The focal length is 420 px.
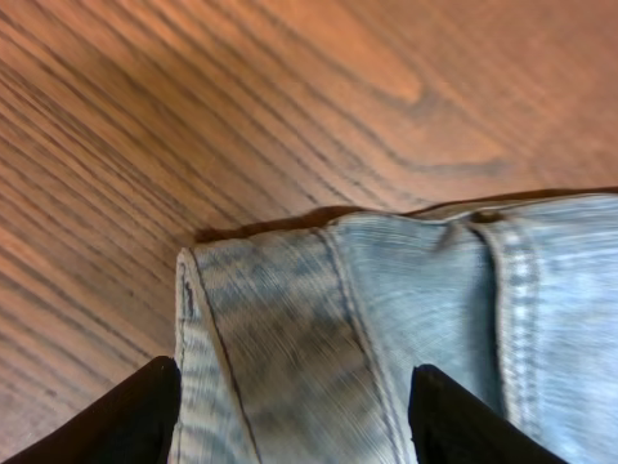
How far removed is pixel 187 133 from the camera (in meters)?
0.133

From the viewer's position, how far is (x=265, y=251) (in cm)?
14.0

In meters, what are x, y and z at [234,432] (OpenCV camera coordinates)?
(-0.026, 0.070, 0.144)

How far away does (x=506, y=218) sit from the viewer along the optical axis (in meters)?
0.154

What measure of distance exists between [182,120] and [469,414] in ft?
0.370

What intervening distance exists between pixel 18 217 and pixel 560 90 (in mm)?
189

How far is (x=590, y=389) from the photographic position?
168 millimetres

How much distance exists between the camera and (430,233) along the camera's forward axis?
5.95 inches

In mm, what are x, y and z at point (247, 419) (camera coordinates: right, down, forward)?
(-21, 65, 144)

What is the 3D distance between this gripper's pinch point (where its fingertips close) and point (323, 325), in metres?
0.050

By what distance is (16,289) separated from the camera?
12.7cm

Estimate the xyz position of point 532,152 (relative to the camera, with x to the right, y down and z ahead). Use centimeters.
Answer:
(8.1, -2.9, 15.3)

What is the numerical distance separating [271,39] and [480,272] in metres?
0.111

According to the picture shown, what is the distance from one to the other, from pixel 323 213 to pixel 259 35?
61mm

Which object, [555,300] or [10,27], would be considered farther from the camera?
[555,300]

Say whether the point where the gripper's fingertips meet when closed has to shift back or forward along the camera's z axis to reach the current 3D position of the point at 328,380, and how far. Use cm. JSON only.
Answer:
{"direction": "forward", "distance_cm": 5.0}

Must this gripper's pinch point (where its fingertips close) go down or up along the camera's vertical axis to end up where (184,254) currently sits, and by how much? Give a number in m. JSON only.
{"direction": "up", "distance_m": 0.027}

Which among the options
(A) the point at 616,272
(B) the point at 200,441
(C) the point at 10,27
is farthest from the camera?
(A) the point at 616,272

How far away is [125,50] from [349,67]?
0.072m

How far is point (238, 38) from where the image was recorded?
5.26 inches

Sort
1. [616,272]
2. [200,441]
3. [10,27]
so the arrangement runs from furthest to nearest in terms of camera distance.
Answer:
1. [616,272]
2. [200,441]
3. [10,27]

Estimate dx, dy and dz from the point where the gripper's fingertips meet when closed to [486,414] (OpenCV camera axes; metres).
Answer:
(0.032, -0.004, -0.026)

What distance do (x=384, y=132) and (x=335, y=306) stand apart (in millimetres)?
62

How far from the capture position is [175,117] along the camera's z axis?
0.132 metres

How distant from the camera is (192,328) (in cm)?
13.8

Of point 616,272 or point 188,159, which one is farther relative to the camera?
point 616,272

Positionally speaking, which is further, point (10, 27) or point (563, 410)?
point (563, 410)
